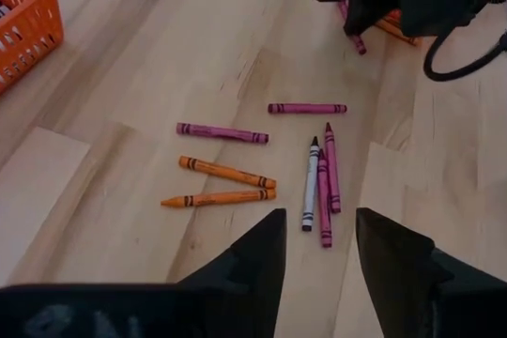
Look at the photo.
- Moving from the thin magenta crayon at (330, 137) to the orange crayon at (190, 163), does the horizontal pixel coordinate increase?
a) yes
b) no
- b
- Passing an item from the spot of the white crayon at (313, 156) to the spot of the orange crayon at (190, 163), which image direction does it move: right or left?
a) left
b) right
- a
